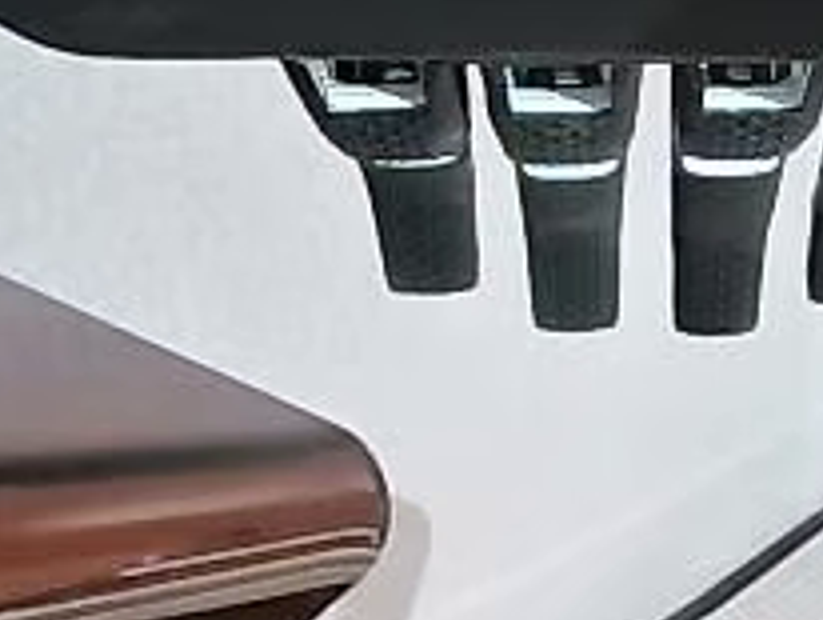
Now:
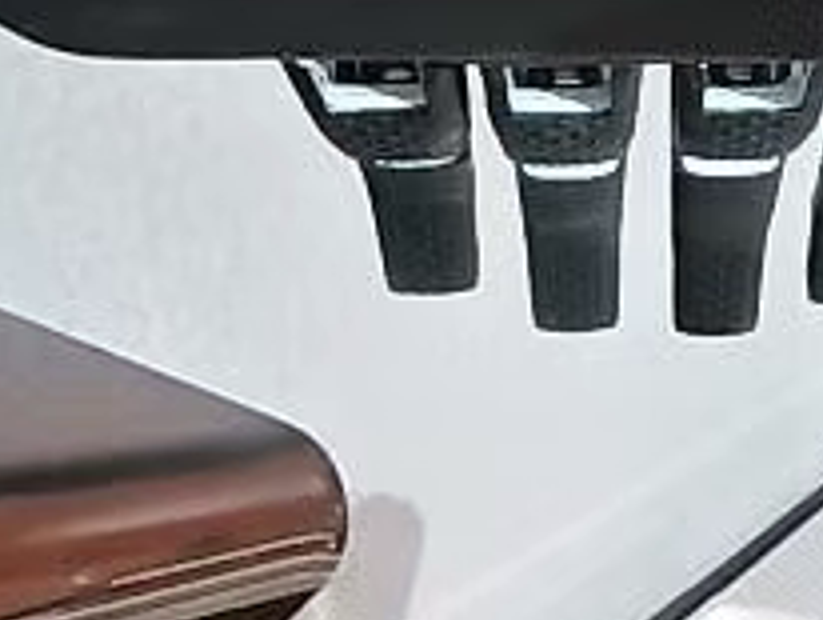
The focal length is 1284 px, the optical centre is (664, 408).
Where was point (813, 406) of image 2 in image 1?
[813, 434]
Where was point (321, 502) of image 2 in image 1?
[365, 498]
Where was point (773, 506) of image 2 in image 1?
[768, 531]
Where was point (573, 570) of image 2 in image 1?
[572, 583]
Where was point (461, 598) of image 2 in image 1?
[463, 604]
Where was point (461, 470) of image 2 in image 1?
[470, 479]
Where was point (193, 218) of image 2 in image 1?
[230, 221]
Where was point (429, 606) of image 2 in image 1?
[432, 610]
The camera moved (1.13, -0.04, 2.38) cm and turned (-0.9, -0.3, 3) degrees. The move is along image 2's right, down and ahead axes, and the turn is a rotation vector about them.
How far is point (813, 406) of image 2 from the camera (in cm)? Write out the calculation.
In image 1: (813, 434)
Lens distortion: small
Corrected for the turn = (813, 434) rotated by (0.9, 0.3, -3) degrees = (820, 406)
Shift in x = 820 - 813 = 7 px, too small to triangulate
Depth by eye ~ 152.1 cm
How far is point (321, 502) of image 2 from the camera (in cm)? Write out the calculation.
In image 1: (365, 498)
Lens distortion: small
Corrected for the turn = (365, 498) rotated by (0.9, 0.3, -3) degrees = (377, 493)
Shift in x = 377 - 321 = 56 px
Pixels from centre = 377 - 664 = -287 px
Depth = (focal length * move right - pixels from centre * move ahead) / shift = (1284 * 1.13 - (-287) * 2.38) / 56 = (1450.92 - (-683.06)) / 56 = 2133.98 / 56 = 38.1 cm
